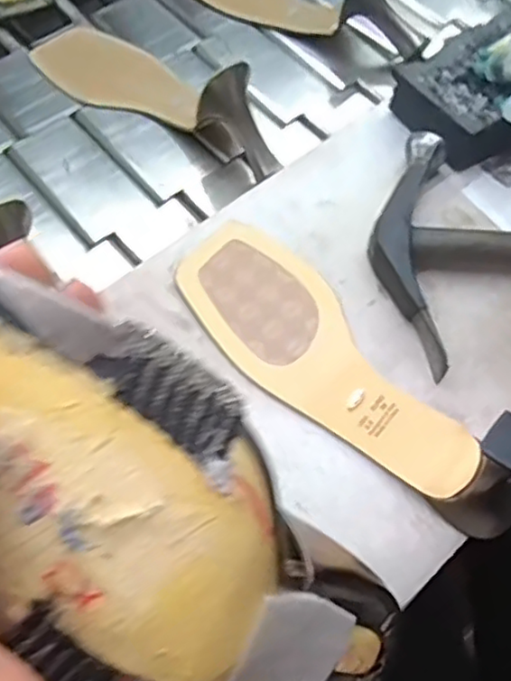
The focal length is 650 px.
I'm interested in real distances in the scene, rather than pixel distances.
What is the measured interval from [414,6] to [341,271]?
0.350m

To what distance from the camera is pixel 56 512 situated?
0.463ft

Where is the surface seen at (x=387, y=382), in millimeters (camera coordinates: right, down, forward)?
(75, 24, 370)

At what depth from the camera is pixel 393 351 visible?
38.6 cm

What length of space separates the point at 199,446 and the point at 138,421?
1.6 cm

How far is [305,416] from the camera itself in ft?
1.194

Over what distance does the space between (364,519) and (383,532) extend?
1.2 centimetres

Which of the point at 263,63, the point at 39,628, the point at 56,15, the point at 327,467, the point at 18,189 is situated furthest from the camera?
the point at 56,15

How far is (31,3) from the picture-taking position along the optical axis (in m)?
0.621

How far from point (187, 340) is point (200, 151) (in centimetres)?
22.2

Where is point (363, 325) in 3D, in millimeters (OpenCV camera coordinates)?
(65, -9, 394)

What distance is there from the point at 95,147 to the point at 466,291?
318mm

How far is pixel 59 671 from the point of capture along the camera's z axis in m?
0.138

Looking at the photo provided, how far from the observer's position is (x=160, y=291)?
1.341ft

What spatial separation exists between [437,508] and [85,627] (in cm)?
23.8

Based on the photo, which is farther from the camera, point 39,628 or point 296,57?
point 296,57

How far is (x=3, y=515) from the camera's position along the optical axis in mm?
138

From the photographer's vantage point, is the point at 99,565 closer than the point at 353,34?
Yes

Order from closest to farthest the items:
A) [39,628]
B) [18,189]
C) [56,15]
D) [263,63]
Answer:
[39,628] < [18,189] < [263,63] < [56,15]

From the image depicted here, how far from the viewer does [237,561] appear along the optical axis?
15.9cm

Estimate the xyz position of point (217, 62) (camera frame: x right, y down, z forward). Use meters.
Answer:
(-0.034, -0.245, 0.597)

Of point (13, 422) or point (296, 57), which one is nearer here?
point (13, 422)

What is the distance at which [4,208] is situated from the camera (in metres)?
0.434
